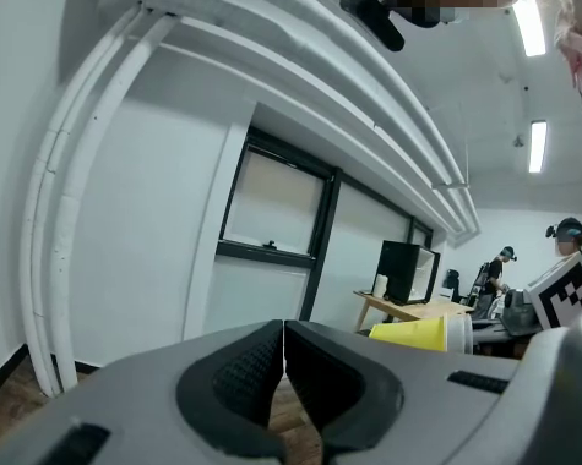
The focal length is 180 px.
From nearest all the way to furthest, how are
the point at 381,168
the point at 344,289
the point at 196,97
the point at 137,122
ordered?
the point at 137,122
the point at 196,97
the point at 381,168
the point at 344,289

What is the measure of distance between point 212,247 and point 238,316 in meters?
0.72

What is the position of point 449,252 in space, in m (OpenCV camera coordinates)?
(3.066, 0.396, 2.986)

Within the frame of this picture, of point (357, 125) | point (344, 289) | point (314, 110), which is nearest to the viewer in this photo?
point (314, 110)

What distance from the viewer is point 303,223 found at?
1571 millimetres

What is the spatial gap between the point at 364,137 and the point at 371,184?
0.54 meters

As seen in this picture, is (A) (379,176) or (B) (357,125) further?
(A) (379,176)

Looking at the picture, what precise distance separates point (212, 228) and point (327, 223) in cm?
101.1

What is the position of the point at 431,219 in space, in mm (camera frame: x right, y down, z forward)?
(2106, -187, 2404)

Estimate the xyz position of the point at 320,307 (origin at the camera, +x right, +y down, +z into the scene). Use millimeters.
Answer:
(288, 731, 1714)

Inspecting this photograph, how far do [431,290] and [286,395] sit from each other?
4.884 ft

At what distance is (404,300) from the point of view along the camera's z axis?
1268mm

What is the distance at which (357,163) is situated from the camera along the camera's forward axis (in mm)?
1451

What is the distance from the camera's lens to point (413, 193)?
195.2cm

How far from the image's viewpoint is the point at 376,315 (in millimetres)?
2382

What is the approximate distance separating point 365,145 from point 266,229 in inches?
43.51

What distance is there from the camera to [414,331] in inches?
5.96

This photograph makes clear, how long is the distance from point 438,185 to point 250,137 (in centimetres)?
202.1

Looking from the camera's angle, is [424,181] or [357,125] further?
[424,181]

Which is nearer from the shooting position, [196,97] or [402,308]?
[196,97]

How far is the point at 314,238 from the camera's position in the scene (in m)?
1.62

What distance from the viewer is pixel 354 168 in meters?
1.54

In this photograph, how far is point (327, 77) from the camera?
33.30 inches
